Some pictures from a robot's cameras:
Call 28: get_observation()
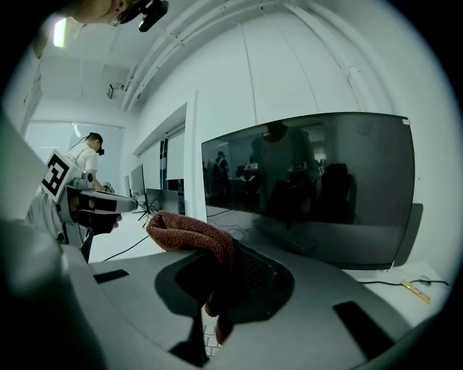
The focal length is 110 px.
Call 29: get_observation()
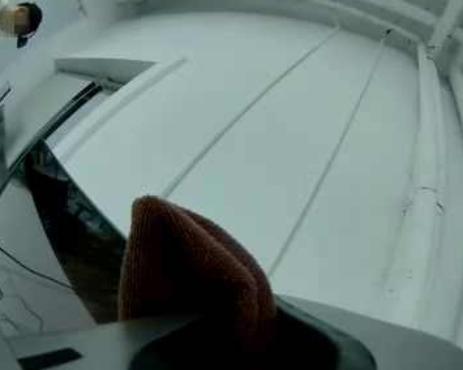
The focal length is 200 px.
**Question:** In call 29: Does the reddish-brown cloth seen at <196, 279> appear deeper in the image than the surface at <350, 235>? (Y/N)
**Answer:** N

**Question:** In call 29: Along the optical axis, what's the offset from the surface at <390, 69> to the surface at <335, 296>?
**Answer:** -15.2 inches

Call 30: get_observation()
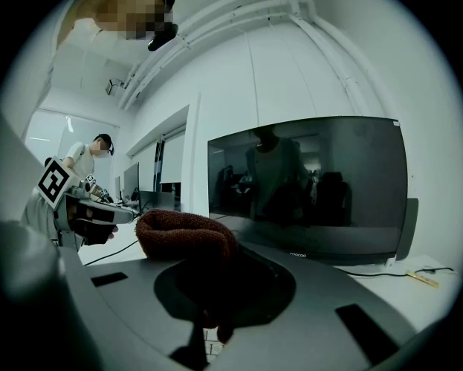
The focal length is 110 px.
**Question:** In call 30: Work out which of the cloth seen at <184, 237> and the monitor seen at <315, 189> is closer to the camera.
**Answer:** the cloth

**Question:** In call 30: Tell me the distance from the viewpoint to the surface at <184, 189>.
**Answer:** 30.1 inches

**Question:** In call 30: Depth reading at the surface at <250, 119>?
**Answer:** 23.0 inches

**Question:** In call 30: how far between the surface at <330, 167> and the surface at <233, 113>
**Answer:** 24.9 inches

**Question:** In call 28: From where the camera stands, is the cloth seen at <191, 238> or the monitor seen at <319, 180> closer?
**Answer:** the cloth

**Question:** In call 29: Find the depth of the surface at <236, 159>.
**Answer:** 19.6 inches

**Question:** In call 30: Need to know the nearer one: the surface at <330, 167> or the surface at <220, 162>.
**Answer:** the surface at <330, 167>

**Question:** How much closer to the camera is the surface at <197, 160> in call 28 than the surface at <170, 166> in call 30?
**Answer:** 18.4 inches

